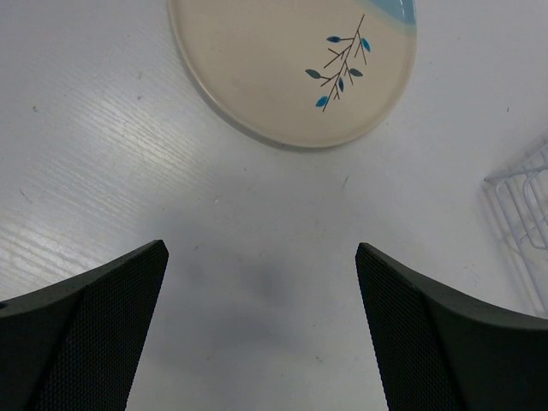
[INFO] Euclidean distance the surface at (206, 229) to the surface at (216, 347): 9.1 cm
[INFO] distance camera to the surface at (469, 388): 6.6 cm
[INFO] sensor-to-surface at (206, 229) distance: 25.1 cm
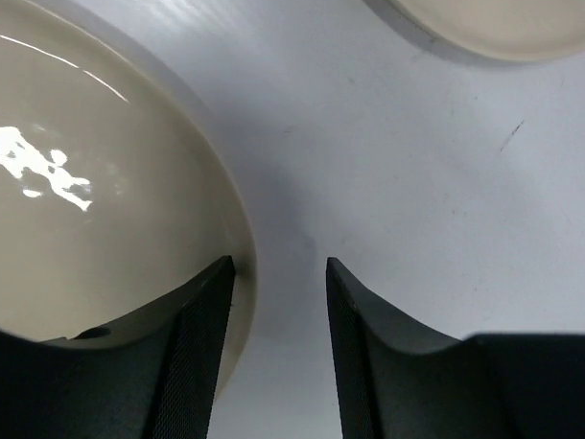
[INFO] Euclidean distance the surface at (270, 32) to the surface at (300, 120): 3.2 cm
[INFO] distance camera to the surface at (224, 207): 14.6 cm
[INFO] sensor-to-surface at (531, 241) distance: 20.3 cm
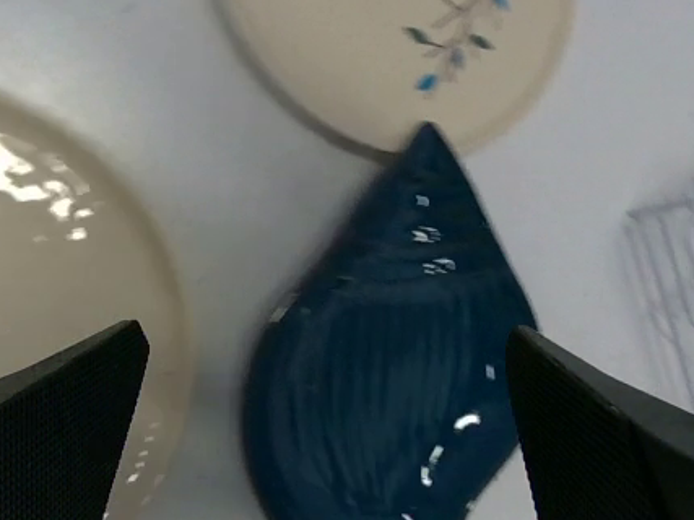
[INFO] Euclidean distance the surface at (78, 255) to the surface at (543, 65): 25.4 cm
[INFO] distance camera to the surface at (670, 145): 40.2 cm
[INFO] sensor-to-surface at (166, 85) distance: 26.0 cm
